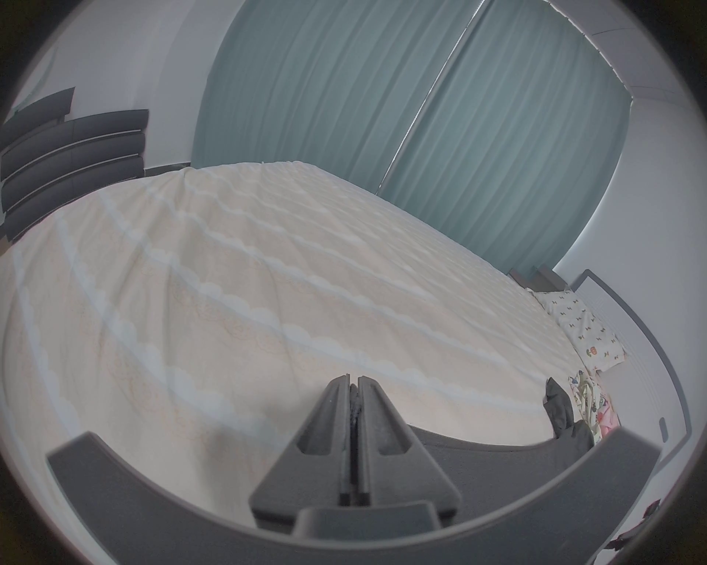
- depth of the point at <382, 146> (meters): 1.088
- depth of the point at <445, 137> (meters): 0.964
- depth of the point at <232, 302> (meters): 0.149
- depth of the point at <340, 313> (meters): 0.195
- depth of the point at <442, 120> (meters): 0.908
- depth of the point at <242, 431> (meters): 0.084
